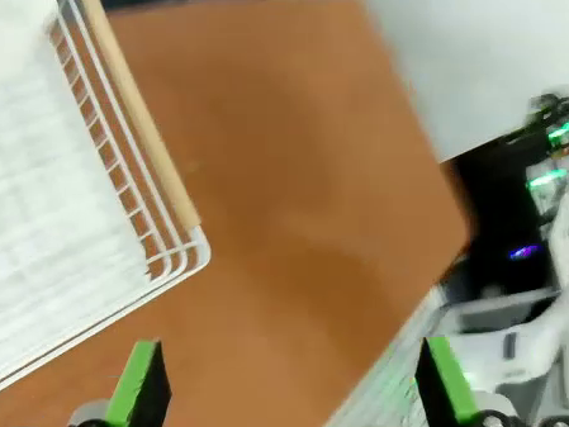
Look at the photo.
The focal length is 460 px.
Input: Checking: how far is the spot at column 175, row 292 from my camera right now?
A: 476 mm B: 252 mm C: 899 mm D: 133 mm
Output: A
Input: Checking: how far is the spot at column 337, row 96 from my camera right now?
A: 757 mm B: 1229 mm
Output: A
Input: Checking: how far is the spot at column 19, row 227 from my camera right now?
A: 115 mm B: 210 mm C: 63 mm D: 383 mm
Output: D
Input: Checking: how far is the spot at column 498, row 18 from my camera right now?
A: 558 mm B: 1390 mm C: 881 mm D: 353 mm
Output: B
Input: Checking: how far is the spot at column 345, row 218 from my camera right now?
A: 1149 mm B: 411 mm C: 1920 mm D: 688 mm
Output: D
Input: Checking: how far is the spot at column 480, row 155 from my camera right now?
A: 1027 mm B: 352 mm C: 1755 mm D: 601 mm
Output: C
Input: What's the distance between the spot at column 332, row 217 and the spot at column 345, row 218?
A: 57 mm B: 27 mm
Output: B
